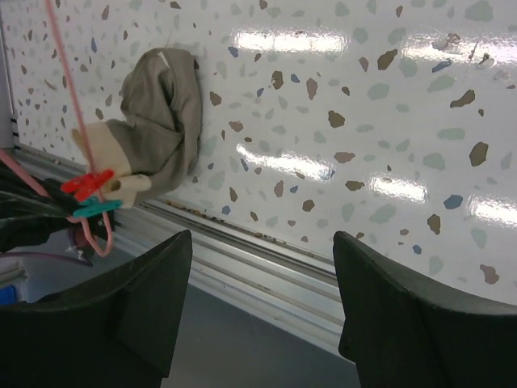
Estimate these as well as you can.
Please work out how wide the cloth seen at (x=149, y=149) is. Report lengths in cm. 12.9 cm
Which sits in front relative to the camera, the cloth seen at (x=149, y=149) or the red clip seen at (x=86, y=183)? the red clip
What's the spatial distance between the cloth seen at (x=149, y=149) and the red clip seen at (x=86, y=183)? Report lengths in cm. 9.7 cm
